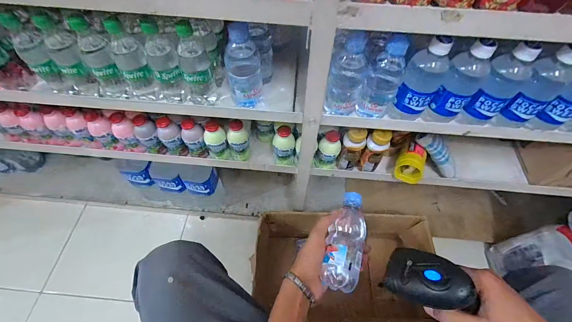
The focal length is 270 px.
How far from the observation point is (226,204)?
1.030 m

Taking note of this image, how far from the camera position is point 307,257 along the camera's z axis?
0.411 meters

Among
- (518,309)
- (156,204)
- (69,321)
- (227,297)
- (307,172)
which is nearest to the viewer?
(518,309)

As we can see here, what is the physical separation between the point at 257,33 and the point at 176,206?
2.434 ft

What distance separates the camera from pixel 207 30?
492 millimetres

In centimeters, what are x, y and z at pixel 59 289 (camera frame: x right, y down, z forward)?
(-82.4, 46.5, 99.0)

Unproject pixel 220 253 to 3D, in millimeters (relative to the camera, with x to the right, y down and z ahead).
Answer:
(-289, 407, 1198)

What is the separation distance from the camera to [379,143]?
598 millimetres

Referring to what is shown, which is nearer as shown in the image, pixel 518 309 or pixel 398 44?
pixel 518 309

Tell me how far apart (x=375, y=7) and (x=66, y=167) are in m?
1.212

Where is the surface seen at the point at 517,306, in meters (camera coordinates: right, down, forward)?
(0.249, 0.157, 0.294)

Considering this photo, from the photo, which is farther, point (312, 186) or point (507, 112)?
point (312, 186)

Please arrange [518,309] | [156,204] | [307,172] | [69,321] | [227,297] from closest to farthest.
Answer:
1. [518,309]
2. [227,297]
3. [307,172]
4. [156,204]
5. [69,321]

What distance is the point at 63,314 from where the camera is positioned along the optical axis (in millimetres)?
1129

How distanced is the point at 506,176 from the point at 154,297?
2.858ft

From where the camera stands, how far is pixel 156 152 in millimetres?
685

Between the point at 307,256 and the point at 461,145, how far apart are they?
0.594 metres

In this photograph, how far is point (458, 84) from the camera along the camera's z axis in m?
0.446

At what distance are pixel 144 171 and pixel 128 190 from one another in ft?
0.845

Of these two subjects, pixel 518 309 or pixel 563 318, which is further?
pixel 563 318

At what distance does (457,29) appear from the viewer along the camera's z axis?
14.23 inches

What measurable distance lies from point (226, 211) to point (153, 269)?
2.024 feet

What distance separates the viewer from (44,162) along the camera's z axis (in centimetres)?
104.3
